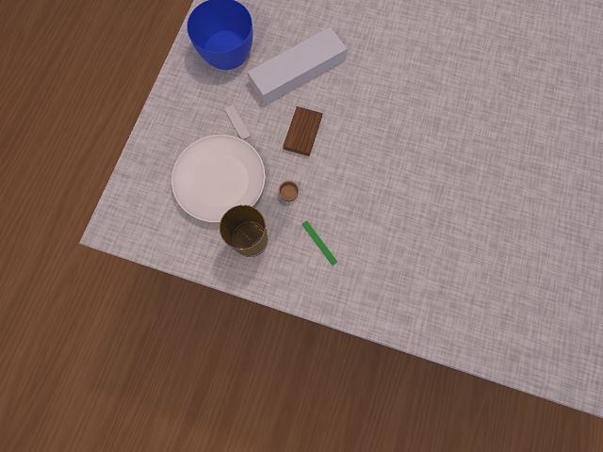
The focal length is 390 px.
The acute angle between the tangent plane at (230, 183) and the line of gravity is 90°.
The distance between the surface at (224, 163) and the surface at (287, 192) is 112 millimeters.
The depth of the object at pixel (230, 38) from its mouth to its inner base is 57 millimeters.
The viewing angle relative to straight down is 14°.
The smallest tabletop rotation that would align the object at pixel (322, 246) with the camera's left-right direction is 54°.
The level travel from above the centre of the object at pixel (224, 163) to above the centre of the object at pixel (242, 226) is 108 millimeters.
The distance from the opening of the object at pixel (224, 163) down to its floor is 15 millimeters.
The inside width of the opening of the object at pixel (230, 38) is 100 millimeters.
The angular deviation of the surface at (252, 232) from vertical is 90°.
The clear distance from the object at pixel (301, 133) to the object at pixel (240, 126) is 57 millimeters.
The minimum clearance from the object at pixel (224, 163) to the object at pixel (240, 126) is 12 millimeters.
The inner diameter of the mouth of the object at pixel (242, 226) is 58 millimeters.
